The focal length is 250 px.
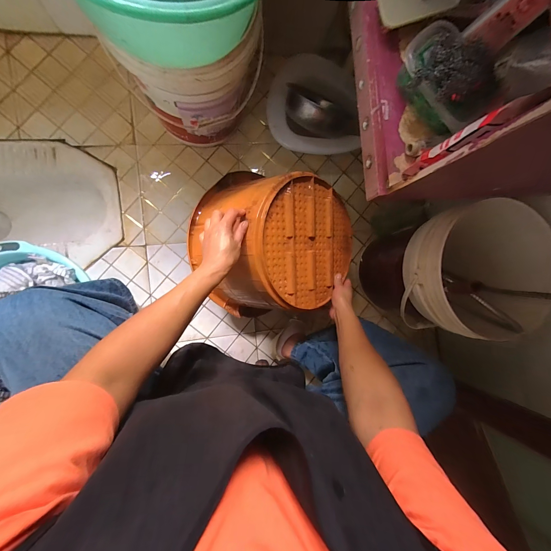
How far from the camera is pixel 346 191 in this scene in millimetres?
871

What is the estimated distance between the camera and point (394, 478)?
0.795ft

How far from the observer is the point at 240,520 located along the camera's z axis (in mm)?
174

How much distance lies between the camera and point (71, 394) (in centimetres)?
23.8

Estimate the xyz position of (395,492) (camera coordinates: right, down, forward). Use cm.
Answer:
(10.9, 19.8, 23.2)

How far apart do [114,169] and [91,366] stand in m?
0.693

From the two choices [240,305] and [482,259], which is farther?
[482,259]

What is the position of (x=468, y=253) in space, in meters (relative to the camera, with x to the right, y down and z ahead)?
(0.637, -0.072, 0.840)

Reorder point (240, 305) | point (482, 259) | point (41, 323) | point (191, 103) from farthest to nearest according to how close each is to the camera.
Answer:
point (482, 259)
point (240, 305)
point (191, 103)
point (41, 323)

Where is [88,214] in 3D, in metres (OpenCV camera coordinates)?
(-0.554, -0.181, 0.752)

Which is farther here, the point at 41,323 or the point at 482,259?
the point at 482,259

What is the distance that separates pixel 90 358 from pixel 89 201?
662 millimetres

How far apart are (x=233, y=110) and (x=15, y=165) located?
0.678 meters

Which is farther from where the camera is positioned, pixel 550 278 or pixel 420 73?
pixel 550 278

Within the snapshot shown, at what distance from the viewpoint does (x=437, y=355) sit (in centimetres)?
90.8

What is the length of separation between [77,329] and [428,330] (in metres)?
1.011

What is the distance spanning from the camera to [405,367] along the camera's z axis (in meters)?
0.443

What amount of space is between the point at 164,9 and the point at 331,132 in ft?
1.765

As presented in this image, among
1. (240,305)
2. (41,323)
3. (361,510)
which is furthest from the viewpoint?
(240,305)

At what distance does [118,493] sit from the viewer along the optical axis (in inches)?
6.36

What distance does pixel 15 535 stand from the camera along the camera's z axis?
0.132 metres

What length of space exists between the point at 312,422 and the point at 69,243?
83.0 centimetres

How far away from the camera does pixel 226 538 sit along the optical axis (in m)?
0.164
